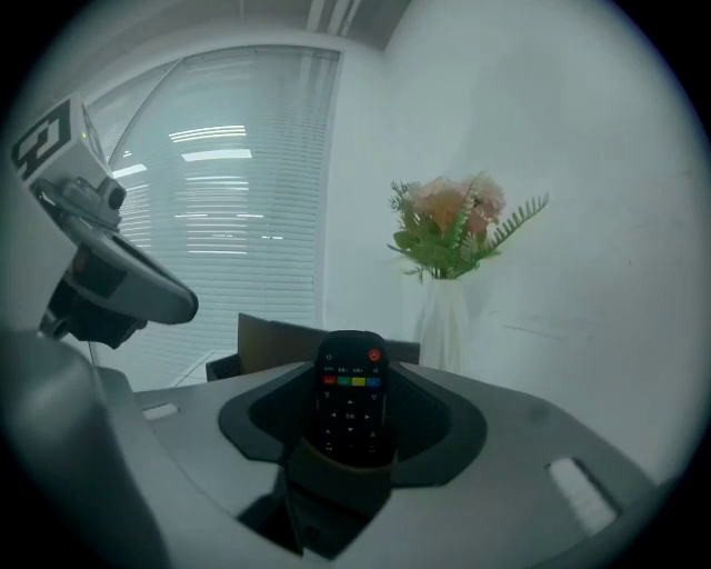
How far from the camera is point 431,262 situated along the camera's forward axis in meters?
0.19

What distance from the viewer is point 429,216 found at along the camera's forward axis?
0.19 metres

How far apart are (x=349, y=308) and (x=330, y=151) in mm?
543

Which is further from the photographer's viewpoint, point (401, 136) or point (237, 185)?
point (401, 136)

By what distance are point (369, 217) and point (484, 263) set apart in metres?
0.37

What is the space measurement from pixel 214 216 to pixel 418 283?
681mm

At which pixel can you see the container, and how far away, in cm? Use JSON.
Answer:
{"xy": [267, 338], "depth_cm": 17.9}

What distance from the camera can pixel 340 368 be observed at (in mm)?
94

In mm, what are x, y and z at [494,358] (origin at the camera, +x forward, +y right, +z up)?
(245, 265, -143)

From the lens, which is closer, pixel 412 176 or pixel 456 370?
pixel 456 370

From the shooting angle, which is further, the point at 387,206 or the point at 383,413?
the point at 387,206

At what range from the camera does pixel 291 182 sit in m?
0.49

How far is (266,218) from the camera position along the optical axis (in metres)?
0.48

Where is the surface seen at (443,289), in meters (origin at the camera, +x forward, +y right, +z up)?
(0.178, 0.102, -0.008)

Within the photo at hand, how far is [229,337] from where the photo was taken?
442 millimetres

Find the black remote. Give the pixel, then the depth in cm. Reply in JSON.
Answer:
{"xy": [351, 389], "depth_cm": 9.1}

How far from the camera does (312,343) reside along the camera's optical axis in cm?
15.0

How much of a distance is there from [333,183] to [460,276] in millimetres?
488

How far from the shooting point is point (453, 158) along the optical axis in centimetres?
33.2
